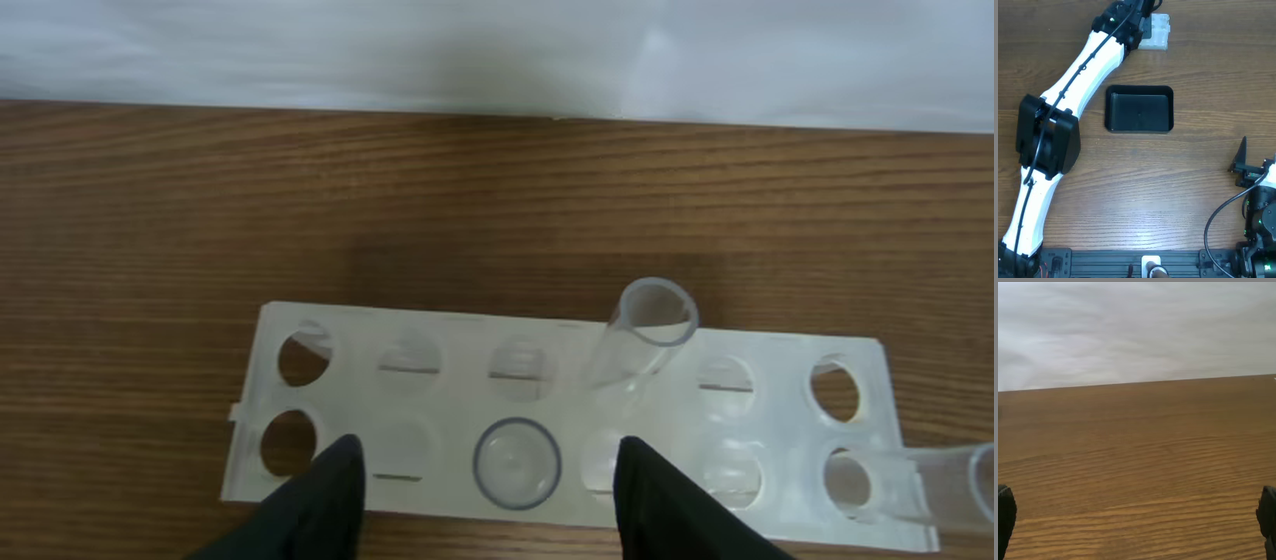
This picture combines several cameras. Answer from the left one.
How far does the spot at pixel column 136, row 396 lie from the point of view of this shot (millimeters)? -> roughly 229 mm
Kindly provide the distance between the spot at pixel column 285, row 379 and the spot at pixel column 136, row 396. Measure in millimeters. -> roughly 135 mm
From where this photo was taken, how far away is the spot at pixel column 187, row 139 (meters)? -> roughly 0.277 m
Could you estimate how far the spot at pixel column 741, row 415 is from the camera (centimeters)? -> roughly 13.8 cm
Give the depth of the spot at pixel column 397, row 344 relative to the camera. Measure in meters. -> roughly 0.143 m
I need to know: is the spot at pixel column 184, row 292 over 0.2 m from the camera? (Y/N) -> Y
